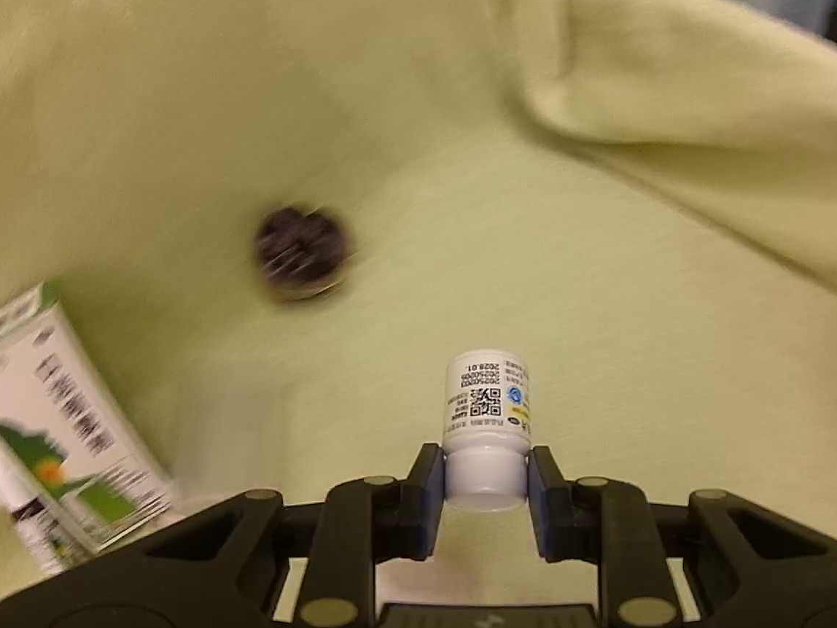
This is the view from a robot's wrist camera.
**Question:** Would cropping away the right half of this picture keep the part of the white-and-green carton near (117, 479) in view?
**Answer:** yes

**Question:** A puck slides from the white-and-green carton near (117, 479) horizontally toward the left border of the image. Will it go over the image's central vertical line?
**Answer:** no

